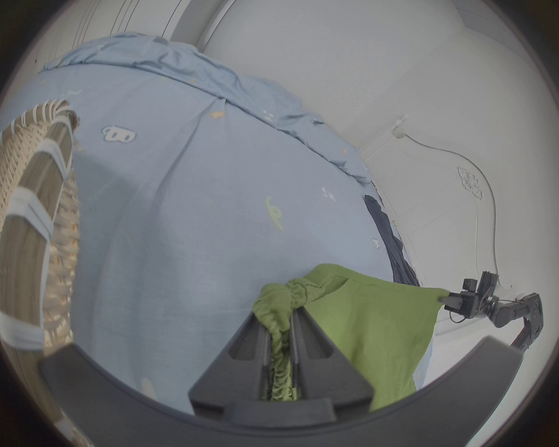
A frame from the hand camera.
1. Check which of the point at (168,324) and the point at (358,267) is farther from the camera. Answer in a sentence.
Between the point at (168,324) and the point at (358,267), the one lying at greater depth is the point at (358,267).
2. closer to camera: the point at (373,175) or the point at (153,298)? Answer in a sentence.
Of the point at (373,175) and the point at (153,298), the shallower in depth is the point at (153,298).
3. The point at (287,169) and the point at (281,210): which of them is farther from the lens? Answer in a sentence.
Seen from the camera, of the point at (287,169) and the point at (281,210) the further one is the point at (287,169).
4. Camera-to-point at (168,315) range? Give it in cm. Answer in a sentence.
The camera is separated from the point at (168,315) by 8.2 cm.
